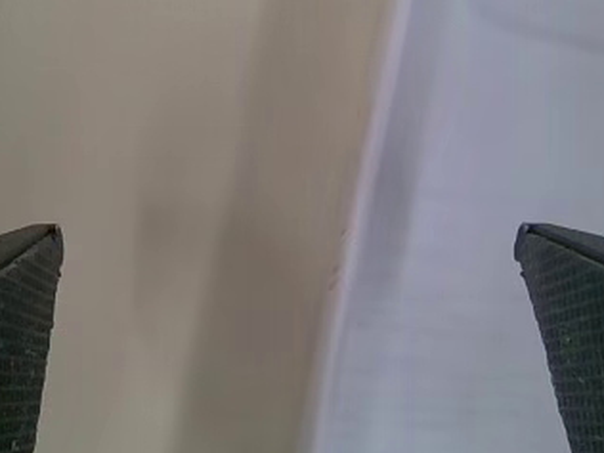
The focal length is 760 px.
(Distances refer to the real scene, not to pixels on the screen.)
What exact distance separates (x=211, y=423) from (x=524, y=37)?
0.090 metres

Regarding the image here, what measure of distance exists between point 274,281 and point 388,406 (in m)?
0.029

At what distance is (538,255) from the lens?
10.3cm

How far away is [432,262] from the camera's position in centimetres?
13.7

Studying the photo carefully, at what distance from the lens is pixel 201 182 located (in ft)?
0.437

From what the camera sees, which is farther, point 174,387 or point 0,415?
point 174,387

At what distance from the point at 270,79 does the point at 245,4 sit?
15mm

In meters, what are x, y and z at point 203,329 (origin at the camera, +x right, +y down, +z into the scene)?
(-0.017, 0.018, 0.131)

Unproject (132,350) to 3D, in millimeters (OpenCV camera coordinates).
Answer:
(-29, 21, 128)

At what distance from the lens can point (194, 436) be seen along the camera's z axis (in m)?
0.128

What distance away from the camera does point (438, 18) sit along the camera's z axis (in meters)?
0.142

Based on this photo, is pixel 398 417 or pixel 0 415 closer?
pixel 0 415

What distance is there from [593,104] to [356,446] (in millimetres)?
76

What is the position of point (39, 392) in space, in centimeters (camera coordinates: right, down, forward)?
(-3.1, 2.0, 8.9)

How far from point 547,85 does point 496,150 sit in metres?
0.016

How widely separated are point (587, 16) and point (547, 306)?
0.234 feet

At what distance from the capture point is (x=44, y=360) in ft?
0.302

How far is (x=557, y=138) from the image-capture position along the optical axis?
0.468 ft

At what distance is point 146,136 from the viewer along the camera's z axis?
0.435 ft

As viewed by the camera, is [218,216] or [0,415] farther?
[218,216]

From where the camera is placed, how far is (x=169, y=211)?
5.19 inches
